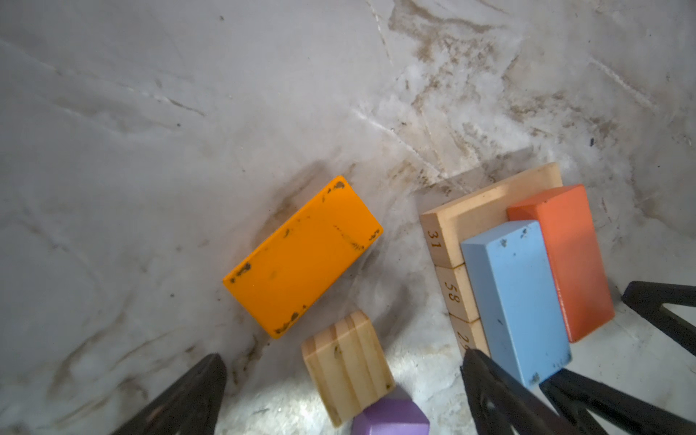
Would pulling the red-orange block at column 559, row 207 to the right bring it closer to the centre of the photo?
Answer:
no
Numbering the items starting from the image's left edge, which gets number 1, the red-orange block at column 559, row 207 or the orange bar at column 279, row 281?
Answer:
the orange bar
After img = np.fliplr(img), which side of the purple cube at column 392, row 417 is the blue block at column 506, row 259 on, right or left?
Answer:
left
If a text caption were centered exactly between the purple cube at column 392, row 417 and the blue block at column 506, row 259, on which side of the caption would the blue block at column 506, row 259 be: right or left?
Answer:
right
